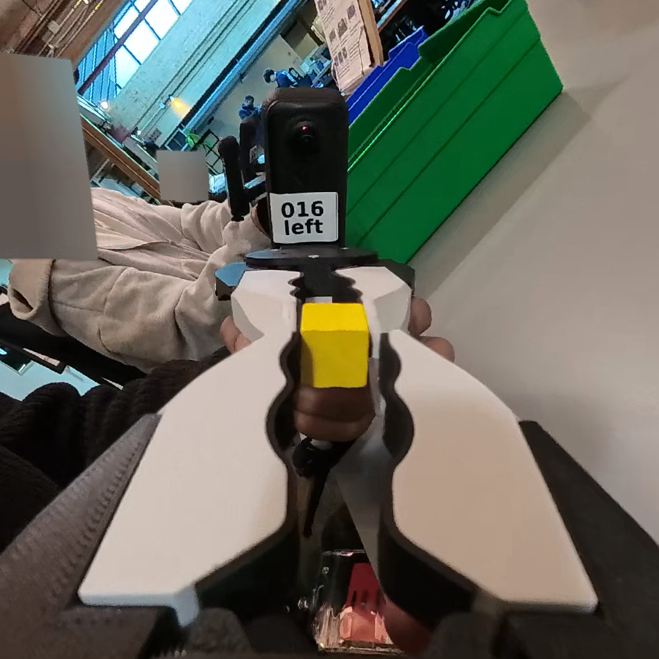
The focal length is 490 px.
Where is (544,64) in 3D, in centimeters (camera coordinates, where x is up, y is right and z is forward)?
(23.0, 19.2, 44.5)

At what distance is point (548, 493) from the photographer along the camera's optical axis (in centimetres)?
7.7

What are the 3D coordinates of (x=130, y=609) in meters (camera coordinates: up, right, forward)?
(-0.036, -0.025, 0.061)

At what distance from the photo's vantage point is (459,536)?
0.07 metres

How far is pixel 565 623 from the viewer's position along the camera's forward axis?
59mm

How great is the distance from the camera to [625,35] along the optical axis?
0.44 metres

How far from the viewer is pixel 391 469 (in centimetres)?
28.1

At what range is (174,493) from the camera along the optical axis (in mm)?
77

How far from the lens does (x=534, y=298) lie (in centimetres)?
28.7

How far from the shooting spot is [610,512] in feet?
0.24

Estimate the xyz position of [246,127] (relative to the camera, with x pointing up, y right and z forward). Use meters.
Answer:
(0.318, -0.132, 0.817)

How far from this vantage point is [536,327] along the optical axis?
0.883ft
